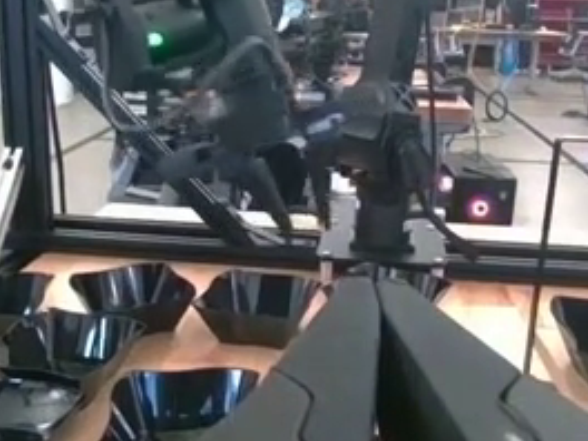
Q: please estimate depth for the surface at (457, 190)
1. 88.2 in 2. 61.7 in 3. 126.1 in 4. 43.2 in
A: 1.
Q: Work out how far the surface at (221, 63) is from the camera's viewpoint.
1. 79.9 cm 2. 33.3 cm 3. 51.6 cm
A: 3.
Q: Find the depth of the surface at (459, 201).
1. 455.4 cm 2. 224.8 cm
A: 2.
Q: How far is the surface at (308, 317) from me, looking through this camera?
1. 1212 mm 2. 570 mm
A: 2.
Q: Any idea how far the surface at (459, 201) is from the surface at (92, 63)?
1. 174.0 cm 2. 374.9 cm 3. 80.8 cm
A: 1.
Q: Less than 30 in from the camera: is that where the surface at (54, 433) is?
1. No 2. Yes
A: 2.
